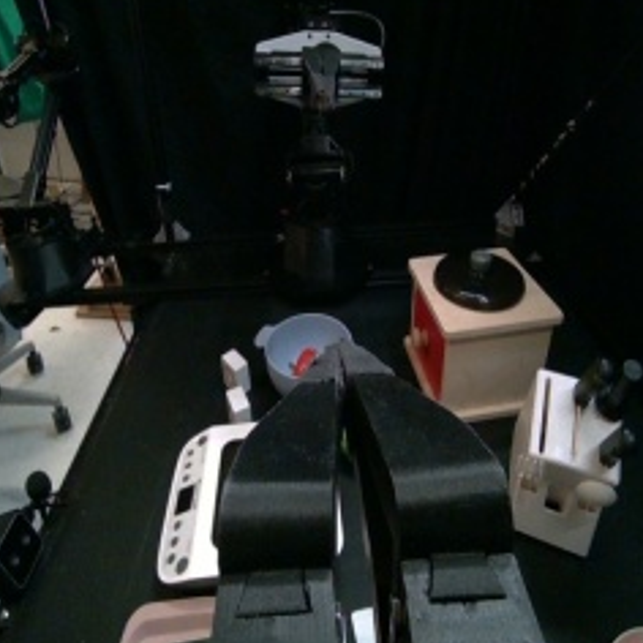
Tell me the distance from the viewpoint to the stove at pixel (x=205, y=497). About 0.453 m from the camera.
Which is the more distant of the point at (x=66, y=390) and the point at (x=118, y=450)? I think the point at (x=66, y=390).
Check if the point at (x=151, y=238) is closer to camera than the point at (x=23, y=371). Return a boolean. true
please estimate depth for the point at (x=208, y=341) About 0.711 m from the camera.
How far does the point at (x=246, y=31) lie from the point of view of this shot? Roughly 0.784 m from the viewpoint.
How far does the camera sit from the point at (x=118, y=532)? Its depth is about 0.460 m.
